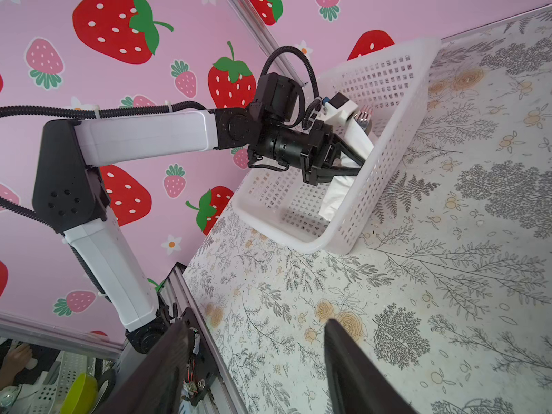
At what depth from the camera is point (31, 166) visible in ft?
1.603

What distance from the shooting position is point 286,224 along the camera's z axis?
19.64 inches

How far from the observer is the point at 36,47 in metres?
0.455

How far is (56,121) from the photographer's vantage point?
232 millimetres

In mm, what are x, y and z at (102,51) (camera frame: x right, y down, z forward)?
(-425, -357, 523)

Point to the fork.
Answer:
(364, 117)

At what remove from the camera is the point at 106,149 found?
10.78 inches

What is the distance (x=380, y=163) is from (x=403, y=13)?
0.386 metres

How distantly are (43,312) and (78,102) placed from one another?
512 millimetres

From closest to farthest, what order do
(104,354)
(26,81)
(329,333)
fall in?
(329,333) < (26,81) < (104,354)

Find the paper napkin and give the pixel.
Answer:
[337,194]

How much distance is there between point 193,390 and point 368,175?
0.435 m

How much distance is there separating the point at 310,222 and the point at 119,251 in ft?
1.068

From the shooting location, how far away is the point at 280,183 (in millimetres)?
548

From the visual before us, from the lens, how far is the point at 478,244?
11.03 inches

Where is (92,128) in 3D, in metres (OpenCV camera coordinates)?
(-0.221, -0.089, 0.258)

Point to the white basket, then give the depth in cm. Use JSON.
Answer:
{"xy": [390, 89], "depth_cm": 44.1}

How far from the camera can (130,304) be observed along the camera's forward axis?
0.351 metres

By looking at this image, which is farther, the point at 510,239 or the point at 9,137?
the point at 9,137

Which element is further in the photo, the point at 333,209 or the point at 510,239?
the point at 333,209
